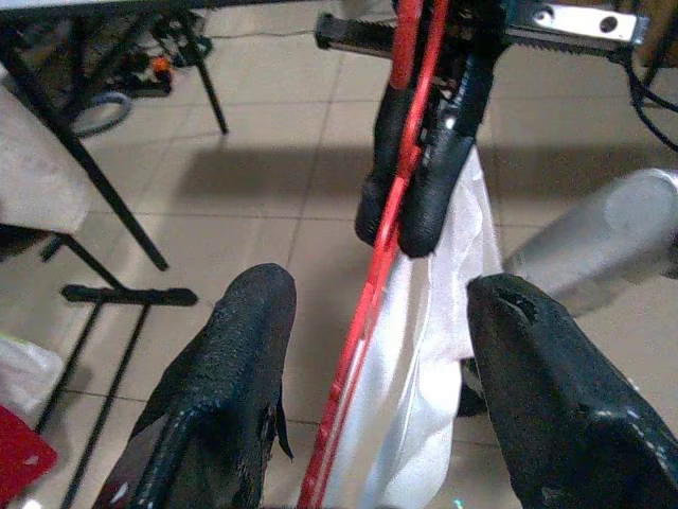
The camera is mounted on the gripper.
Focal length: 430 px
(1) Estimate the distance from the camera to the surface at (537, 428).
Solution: 6.9 cm or so.
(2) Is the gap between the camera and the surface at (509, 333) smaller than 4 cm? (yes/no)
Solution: no
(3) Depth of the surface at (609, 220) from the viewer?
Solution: The camera is 34.1 cm from the surface at (609, 220).
